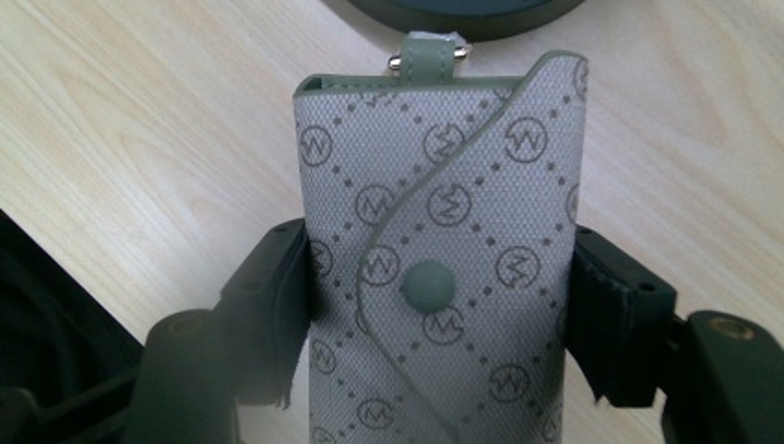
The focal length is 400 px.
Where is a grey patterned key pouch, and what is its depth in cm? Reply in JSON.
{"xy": [439, 154], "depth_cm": 7.5}
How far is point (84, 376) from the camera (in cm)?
24.6
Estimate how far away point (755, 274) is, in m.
0.160
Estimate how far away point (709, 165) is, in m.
0.157
